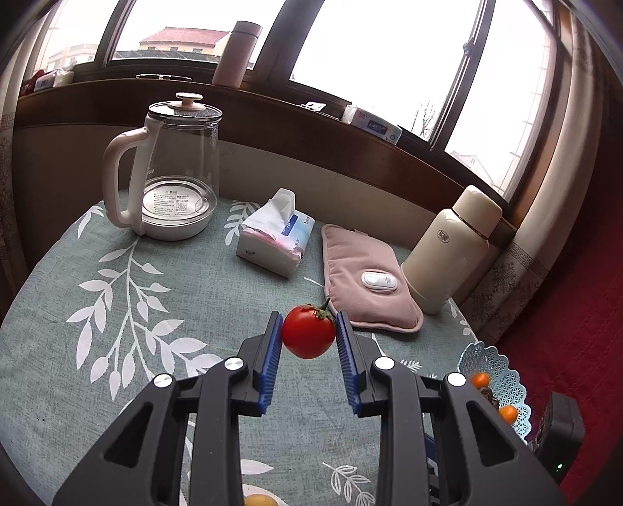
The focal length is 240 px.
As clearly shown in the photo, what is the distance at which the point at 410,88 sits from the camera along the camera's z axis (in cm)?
54.0

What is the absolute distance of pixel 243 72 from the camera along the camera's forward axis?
1.270 feet

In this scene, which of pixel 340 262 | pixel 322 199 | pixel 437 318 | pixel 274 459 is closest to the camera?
pixel 274 459

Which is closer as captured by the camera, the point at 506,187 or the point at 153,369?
the point at 153,369

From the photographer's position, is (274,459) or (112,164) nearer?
(274,459)

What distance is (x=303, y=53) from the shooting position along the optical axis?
18.35 inches

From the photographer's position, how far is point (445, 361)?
1.077 ft

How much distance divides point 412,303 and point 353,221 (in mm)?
295

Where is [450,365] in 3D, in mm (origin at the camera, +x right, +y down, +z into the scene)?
(240, 184, 324)

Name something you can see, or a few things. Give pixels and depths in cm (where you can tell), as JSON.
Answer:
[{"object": "tomato", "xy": [308, 331], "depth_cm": 10.8}, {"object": "cream flask", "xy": [452, 249], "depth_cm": 36.0}, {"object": "tissue pack", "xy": [277, 238], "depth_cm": 33.5}, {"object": "glass kettle", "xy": [179, 167]}]

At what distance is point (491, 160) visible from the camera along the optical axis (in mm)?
677

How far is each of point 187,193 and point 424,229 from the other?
0.635 meters

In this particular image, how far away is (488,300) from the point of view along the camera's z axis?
79.8 centimetres

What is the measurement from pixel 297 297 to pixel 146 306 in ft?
0.645

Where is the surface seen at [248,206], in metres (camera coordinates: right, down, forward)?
(-0.122, -0.102, 0.467)

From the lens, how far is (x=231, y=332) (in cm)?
24.6

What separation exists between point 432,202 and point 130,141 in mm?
700

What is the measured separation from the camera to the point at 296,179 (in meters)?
0.524
